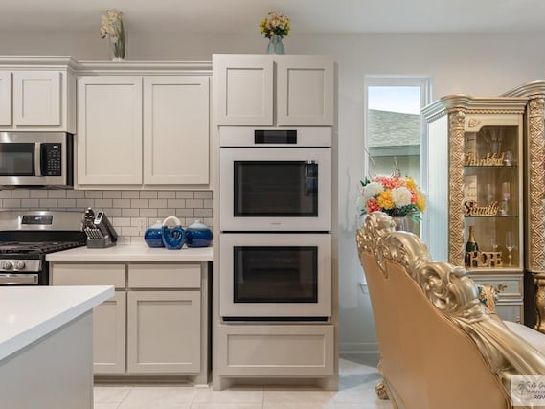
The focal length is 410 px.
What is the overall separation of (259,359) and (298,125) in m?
1.50

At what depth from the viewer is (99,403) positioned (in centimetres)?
247

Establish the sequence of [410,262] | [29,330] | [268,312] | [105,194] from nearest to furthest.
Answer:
[29,330] → [410,262] → [268,312] → [105,194]

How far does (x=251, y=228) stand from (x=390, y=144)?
1.46 meters

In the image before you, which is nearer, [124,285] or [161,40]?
[124,285]

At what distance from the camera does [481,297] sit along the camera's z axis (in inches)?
34.5

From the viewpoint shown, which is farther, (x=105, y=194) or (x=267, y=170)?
(x=105, y=194)

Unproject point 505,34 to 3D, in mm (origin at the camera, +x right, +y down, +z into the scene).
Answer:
(1827, -1330, 3186)

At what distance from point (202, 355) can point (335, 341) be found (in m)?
0.86

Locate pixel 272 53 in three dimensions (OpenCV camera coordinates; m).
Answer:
(0.00, -1.03, 2.78)

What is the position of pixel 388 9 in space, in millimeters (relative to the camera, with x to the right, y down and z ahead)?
(799, -1347, 2806)

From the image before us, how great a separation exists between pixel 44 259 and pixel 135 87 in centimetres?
129

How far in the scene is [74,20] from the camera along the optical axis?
3020 mm

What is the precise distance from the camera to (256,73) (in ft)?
8.44

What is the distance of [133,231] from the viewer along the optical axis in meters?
3.21

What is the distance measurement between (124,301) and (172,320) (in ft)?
1.09

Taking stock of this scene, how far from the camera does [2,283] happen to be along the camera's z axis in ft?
8.16

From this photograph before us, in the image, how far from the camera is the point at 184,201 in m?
3.20

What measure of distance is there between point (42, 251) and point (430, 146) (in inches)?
111

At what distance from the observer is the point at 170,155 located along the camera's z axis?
289cm

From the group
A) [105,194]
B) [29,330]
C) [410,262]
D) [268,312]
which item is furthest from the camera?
[105,194]

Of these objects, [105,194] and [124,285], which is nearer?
[124,285]

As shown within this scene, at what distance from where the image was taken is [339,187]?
127 inches
